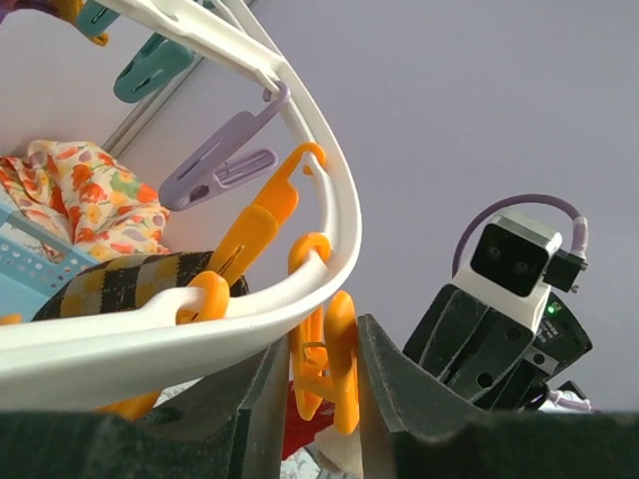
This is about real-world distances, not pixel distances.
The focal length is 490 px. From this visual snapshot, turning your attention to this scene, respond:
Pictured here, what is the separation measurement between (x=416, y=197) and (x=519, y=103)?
0.22 metres

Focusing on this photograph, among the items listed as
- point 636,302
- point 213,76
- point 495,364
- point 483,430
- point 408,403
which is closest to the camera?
point 483,430

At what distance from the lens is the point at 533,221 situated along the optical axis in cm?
29.2

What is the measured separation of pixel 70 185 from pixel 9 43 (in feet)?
0.71

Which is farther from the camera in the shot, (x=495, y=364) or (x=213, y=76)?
(x=213, y=76)

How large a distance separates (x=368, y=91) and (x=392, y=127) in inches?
2.99

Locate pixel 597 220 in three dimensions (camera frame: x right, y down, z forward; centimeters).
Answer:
(44.8, -3.1, 77.0)

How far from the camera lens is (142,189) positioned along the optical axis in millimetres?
837

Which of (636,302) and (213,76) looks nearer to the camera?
(636,302)

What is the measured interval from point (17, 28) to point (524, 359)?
708 mm

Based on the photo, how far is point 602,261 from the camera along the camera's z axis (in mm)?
773

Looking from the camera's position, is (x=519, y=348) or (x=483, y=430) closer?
(x=483, y=430)

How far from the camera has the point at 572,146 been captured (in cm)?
77.2

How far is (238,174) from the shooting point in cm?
23.5

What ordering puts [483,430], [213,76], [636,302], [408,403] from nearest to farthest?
[483,430] → [408,403] → [636,302] → [213,76]

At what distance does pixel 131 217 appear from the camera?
0.78m

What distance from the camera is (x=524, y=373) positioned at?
0.28m

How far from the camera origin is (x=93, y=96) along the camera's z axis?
83.7 cm

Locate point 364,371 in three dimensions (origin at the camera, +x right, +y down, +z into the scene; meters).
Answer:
(0.010, 0.028, 0.103)

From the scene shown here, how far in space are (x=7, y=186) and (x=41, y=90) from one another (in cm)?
15.6

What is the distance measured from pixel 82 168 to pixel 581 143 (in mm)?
800

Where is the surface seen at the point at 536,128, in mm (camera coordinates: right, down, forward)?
(352, -180, 784)

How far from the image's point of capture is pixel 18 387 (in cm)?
7.6
